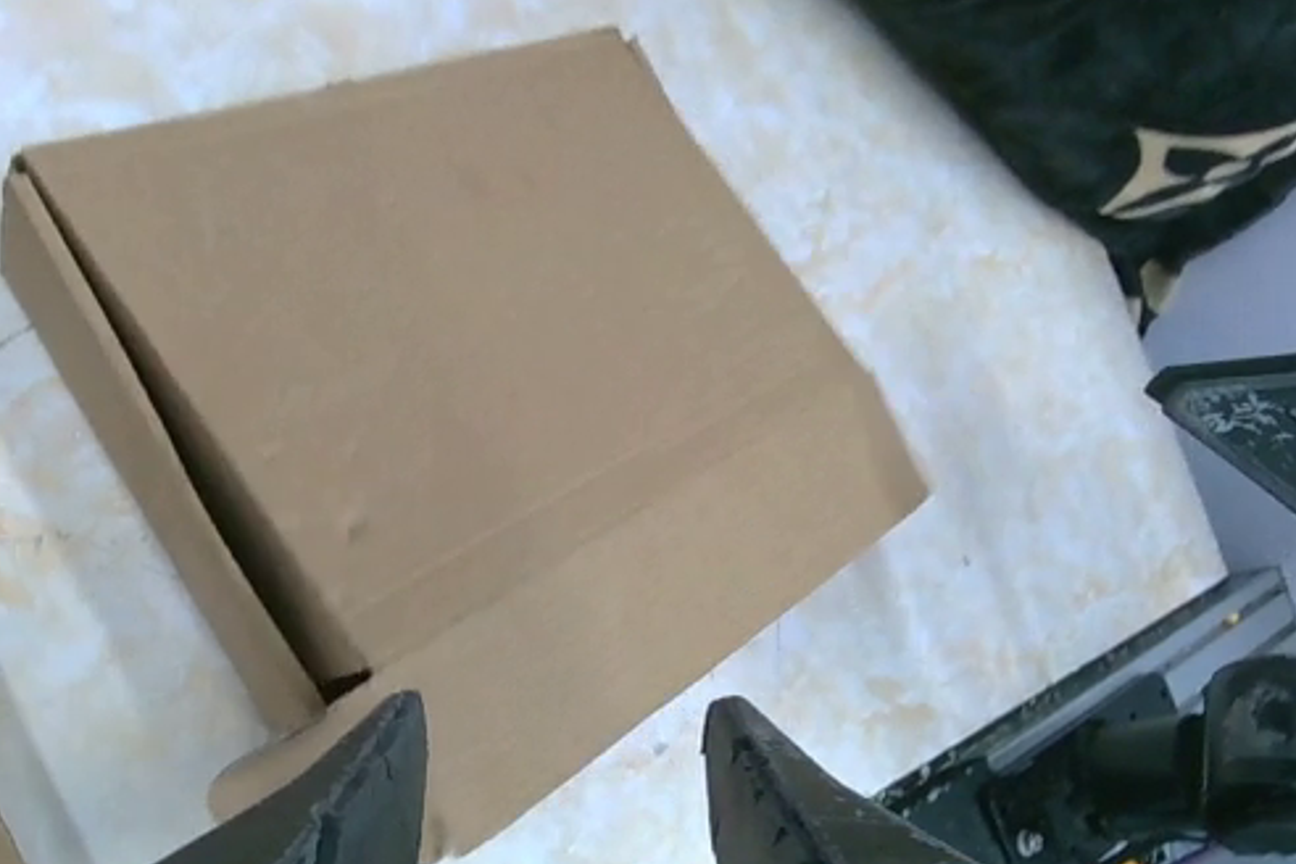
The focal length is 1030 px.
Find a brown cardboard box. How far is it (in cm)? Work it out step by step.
Pixel: (480, 417)
Edges: (348, 86), (607, 745)
Size in pixels = sqrt((607 - 348)**2 + (745 - 86)**2) = 708 px
Actual size ~ 23.8 cm
Depth = focal length * actual size / size in pixels = 1030 * 23.8 / 708 = 34.6 cm
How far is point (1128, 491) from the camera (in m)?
0.686
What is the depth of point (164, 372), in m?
0.285
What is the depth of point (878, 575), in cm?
53.4
